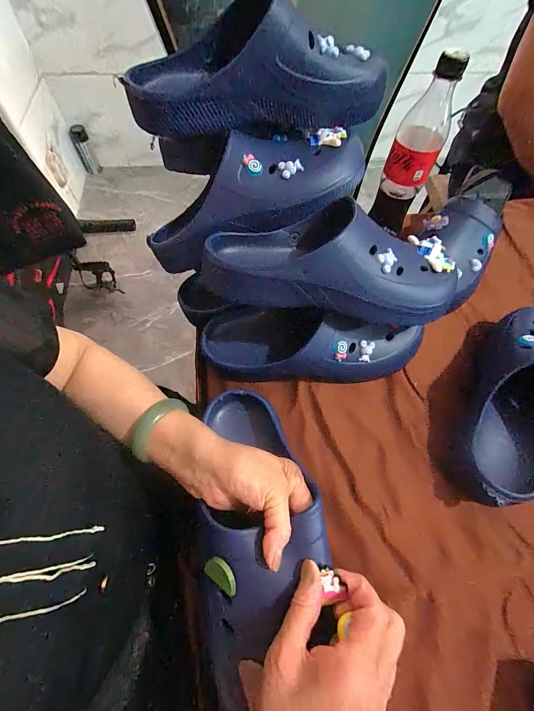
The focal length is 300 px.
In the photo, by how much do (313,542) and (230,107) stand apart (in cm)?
42.1

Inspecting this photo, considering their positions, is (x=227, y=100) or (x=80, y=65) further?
(x=80, y=65)

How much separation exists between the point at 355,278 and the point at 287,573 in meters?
0.260

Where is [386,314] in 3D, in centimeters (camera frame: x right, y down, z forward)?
(12.6, -4.4, 31.8)

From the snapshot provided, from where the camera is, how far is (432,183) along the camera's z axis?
0.921m

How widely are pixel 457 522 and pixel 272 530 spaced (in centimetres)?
22.2

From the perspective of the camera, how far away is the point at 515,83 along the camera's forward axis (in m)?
0.555

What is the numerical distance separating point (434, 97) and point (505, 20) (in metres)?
1.855

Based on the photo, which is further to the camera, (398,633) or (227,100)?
(227,100)

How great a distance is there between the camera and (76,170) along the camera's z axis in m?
1.522

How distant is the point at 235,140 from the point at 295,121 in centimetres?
8.9

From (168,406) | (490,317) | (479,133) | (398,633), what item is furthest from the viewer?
(479,133)

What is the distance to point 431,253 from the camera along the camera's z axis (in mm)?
343

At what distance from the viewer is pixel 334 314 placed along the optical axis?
1.068 ft

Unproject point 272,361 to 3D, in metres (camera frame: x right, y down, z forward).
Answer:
(0.006, 0.007, 0.354)

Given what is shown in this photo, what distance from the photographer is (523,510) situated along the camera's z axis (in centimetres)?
32.8

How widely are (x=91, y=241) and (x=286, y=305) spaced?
4.318 ft

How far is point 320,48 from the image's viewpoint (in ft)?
1.031

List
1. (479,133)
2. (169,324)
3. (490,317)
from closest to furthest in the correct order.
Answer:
(490,317), (479,133), (169,324)

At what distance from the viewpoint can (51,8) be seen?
110.8cm

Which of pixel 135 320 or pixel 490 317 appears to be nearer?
pixel 490 317

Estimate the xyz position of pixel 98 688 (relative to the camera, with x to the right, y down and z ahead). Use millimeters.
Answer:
(-138, 273, 248)

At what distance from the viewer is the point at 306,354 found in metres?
0.345
